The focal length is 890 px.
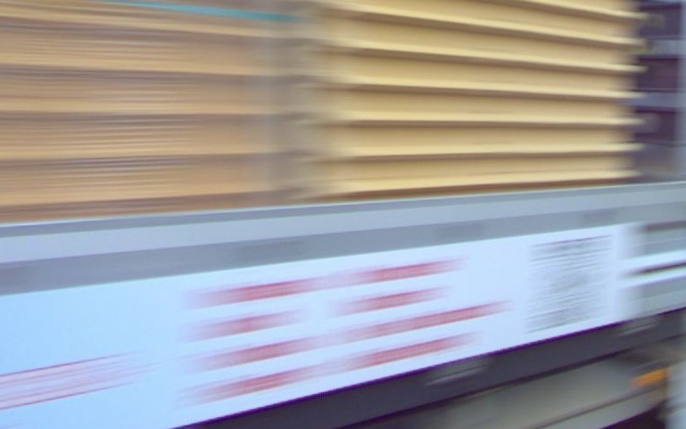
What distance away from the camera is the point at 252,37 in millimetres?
2222

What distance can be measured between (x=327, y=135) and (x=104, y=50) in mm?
498

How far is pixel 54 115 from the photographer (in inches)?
69.3

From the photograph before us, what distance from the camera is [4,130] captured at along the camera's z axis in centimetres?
170

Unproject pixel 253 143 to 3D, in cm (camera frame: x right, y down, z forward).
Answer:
(-18, -14, 182)

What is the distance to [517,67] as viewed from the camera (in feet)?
7.90

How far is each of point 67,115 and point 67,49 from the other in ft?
0.53

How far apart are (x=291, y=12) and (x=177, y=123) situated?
0.38m

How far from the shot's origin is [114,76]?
1828 millimetres

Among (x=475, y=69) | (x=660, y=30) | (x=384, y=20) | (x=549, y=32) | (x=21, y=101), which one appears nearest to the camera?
(x=21, y=101)

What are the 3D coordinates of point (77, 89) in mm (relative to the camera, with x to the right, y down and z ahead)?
(-484, -227, 1693)

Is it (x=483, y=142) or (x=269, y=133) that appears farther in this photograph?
(x=483, y=142)

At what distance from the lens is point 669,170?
316 cm

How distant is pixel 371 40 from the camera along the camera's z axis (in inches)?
77.9

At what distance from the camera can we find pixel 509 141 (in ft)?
7.85

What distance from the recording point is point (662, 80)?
300cm

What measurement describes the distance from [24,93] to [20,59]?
0.20 ft

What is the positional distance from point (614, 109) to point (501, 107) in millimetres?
1034

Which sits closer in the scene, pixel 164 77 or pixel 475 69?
pixel 164 77

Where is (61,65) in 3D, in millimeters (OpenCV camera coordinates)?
(-502, -265, 1661)

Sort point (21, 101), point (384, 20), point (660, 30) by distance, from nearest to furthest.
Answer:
point (21, 101) < point (384, 20) < point (660, 30)

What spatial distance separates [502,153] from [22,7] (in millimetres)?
1264

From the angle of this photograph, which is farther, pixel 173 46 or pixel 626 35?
pixel 626 35
